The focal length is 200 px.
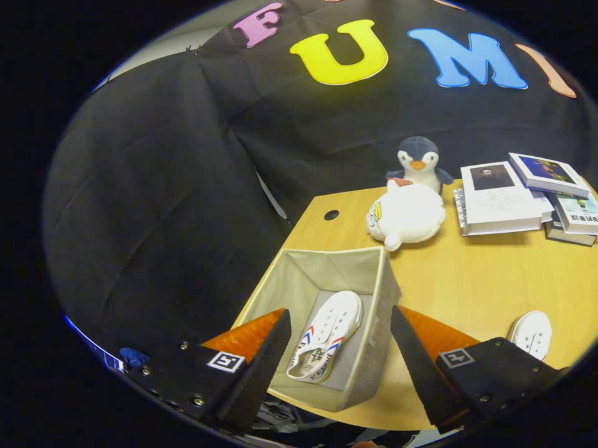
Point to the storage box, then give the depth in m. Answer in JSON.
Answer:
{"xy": [309, 273], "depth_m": 0.400}

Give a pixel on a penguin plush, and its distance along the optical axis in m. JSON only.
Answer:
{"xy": [420, 163], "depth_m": 0.406}

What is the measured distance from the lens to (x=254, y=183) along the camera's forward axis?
40.04 inches

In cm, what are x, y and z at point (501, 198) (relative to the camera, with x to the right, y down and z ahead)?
(42.4, -7.1, 27.2)

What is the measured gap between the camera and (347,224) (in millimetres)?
655

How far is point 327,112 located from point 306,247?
0.572m

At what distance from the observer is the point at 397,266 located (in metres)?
0.412

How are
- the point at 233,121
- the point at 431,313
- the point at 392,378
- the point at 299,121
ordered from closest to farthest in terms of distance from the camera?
1. the point at 392,378
2. the point at 431,313
3. the point at 299,121
4. the point at 233,121

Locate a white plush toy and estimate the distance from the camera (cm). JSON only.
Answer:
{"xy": [407, 214], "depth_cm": 38.8}

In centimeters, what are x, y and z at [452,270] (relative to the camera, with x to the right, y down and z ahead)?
(30.5, 10.8, 31.8)

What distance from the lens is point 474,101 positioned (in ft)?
1.084

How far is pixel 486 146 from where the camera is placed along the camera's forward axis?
1.369ft

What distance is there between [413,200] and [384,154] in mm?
376

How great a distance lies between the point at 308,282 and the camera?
413mm

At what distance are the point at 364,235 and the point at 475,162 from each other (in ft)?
1.693

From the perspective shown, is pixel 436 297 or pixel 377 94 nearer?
pixel 436 297

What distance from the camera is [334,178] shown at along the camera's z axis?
86.5 centimetres

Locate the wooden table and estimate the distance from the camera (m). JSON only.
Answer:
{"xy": [496, 280], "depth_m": 0.232}

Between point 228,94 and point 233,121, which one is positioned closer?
point 228,94

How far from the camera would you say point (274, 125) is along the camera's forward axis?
2.604 ft

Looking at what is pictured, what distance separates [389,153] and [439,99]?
30.8cm
